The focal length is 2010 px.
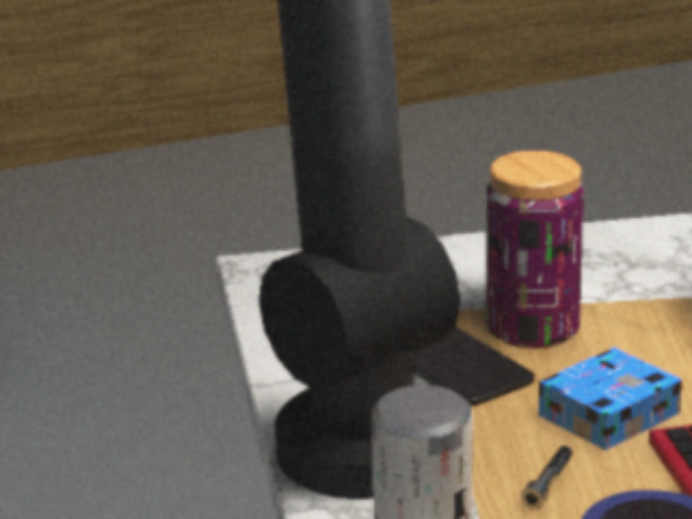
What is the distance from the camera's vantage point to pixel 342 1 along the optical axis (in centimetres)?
133.5

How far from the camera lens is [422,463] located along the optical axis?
51.38 inches

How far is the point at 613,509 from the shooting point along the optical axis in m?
1.386

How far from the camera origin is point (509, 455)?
59.02 inches

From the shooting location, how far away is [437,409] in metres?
1.320

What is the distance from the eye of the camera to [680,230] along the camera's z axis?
6.110 feet

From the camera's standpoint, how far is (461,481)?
1324mm

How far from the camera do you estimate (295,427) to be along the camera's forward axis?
4.856 feet
